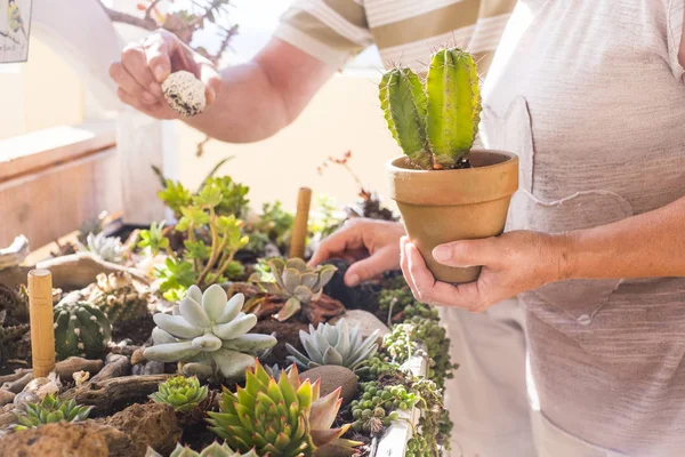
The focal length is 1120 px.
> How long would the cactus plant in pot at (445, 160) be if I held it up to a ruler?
8.0 inches
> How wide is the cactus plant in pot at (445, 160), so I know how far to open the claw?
4.4 inches
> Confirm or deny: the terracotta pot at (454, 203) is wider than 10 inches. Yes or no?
no
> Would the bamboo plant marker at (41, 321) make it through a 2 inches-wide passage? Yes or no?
yes
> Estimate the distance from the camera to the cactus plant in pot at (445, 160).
39.5 inches
